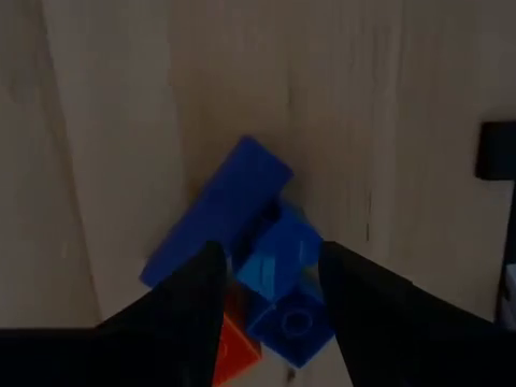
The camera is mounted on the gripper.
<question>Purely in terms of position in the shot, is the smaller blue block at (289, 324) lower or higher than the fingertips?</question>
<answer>The smaller blue block at (289, 324) is lower in the shot.</answer>
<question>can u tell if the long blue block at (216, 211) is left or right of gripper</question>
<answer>Left!</answer>
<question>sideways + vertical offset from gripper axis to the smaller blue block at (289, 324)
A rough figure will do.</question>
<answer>Move the gripper 9 mm right and 45 mm down.</answer>
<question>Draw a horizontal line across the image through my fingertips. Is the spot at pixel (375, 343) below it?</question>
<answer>Yes.</answer>
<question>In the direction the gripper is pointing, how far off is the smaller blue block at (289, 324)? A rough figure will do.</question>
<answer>23 mm forward.</answer>
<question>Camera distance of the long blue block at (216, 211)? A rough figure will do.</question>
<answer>It's 137 mm away.</answer>
